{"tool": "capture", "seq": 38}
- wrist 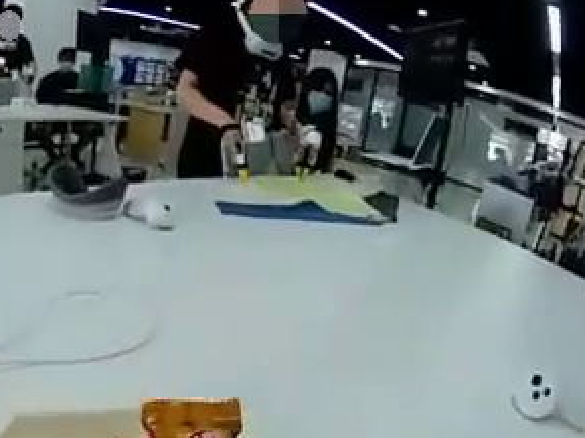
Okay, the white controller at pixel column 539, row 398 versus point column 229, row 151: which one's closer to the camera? white controller at pixel column 539, row 398
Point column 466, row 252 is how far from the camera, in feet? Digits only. 3.8
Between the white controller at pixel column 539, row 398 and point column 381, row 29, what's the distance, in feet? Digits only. 19.7
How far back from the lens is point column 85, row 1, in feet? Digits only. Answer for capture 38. 15.5
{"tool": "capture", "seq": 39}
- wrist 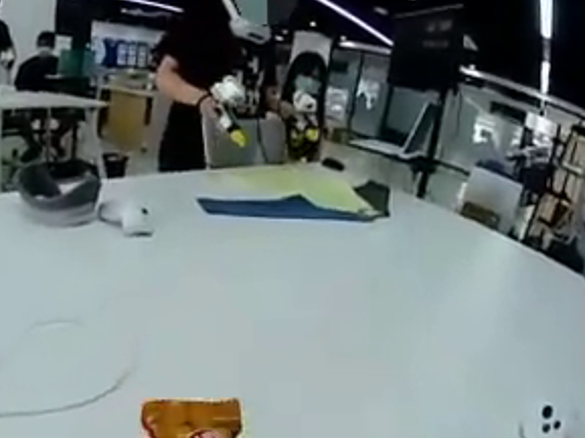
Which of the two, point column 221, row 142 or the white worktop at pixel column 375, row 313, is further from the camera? point column 221, row 142
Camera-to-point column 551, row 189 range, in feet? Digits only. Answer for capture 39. 14.7
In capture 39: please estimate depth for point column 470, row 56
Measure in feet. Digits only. 18.4
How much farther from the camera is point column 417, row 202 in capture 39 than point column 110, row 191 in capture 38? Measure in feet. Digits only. 2.7
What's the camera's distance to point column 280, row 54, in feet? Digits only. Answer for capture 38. 5.0
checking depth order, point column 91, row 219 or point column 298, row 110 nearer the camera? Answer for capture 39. point column 91, row 219
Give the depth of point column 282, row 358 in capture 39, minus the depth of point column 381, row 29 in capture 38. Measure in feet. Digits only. -16.9
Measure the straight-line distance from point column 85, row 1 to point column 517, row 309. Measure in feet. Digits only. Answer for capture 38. 19.3
